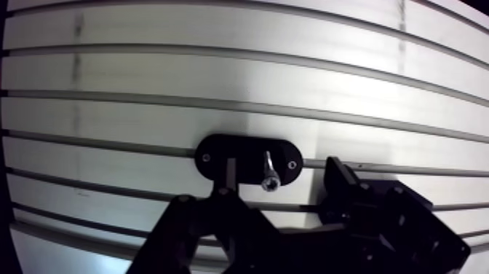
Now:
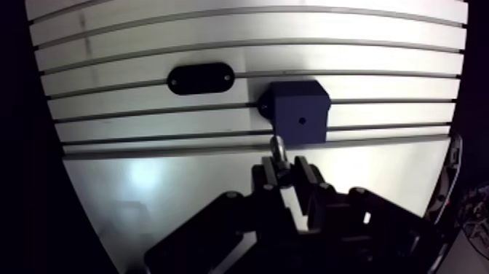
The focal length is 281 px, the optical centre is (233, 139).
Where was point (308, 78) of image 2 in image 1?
[389, 177]
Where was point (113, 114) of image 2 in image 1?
[94, 185]
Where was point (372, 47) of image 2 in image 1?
[458, 140]
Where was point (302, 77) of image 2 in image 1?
[382, 175]
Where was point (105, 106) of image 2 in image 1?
[83, 169]
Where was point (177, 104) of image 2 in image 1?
[202, 192]
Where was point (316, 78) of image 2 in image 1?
[399, 178]
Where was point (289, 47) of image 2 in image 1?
[376, 130]
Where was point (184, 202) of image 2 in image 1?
out of view
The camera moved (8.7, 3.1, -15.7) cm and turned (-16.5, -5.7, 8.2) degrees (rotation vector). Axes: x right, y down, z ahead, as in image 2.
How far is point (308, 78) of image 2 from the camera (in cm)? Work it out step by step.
In image 1: (389, 177)
Lens distortion: too large to triangulate
Estimated depth ≈ 41.9 cm
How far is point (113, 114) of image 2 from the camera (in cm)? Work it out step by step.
In image 1: (94, 185)
Lens distortion: too large to triangulate
Estimated depth ≈ 46.2 cm
